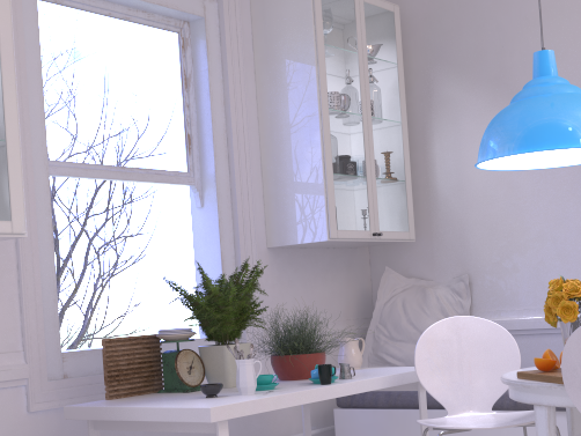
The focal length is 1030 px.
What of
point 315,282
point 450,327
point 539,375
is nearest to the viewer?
point 539,375

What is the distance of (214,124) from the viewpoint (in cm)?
509

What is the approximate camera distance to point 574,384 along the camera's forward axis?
3095 mm

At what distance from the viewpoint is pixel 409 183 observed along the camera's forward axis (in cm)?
566

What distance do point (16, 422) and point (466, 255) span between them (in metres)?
2.69

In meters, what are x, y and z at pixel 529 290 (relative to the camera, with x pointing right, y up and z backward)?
(1.26, -0.38, -5.37)

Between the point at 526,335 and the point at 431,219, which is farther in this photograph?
the point at 431,219

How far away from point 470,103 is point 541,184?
613 mm

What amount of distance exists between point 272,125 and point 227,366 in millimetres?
1601

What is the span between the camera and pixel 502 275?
215 inches

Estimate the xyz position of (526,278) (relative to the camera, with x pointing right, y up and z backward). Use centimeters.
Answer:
(124, -32, -538)

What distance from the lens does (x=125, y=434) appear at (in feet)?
14.3

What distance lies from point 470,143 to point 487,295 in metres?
0.83

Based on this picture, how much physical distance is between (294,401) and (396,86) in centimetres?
248

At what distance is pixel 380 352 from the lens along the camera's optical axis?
18.3 feet

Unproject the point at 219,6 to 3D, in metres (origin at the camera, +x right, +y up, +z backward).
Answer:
(-0.35, 1.05, -5.20)

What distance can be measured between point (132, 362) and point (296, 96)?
1.76 m

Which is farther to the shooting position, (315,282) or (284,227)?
(315,282)

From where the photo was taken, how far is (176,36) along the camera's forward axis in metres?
5.11

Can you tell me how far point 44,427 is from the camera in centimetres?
403

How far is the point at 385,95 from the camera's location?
18.2 ft

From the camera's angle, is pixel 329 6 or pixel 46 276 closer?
pixel 46 276

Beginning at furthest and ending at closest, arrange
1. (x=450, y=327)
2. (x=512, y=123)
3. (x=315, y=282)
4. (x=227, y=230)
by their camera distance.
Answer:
1. (x=315, y=282)
2. (x=227, y=230)
3. (x=450, y=327)
4. (x=512, y=123)
